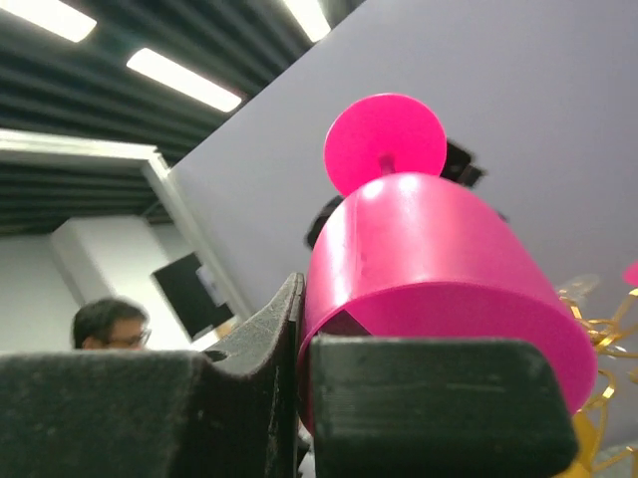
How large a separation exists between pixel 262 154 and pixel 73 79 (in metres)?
2.363

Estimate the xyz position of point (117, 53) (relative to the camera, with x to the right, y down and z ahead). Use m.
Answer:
(-1.323, -1.157, 2.452)

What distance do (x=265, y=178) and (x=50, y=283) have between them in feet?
10.322

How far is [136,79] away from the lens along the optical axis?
2727 millimetres

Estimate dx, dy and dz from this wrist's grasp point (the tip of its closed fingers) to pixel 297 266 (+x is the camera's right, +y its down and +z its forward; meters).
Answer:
(-0.056, 0.045, 0.660)

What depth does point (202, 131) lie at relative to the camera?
3.749 meters

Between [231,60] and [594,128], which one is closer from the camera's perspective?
[594,128]

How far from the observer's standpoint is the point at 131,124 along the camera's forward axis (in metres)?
3.088

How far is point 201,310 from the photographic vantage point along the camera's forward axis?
1048 mm

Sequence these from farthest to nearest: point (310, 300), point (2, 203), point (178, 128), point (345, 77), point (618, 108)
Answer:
1. point (178, 128)
2. point (2, 203)
3. point (345, 77)
4. point (618, 108)
5. point (310, 300)

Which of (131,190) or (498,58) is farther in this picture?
(131,190)

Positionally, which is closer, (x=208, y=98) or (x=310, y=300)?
(x=310, y=300)

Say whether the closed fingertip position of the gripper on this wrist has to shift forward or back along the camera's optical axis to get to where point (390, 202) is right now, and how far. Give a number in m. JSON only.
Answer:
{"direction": "back", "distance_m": 0.029}

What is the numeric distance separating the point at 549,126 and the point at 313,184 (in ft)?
1.380

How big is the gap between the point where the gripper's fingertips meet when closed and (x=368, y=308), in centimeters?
2.3

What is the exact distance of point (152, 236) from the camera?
13.354ft

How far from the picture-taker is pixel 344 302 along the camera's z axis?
3.62 inches

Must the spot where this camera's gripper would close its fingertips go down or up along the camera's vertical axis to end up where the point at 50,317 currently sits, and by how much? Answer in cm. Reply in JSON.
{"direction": "down", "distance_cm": 59.4}

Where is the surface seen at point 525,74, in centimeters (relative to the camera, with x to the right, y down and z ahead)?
(32.3, -26.3, 62.9)

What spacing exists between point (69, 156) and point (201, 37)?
2.444 metres

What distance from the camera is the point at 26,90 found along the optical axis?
2.309 metres

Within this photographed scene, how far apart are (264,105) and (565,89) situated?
532 millimetres

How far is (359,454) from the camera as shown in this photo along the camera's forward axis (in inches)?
1.24

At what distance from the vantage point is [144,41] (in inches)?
98.08

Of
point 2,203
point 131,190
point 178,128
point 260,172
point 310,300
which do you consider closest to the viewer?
point 310,300

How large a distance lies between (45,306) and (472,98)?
11.103ft

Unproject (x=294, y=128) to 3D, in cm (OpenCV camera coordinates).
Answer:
(-6.3, -21.1, 77.2)
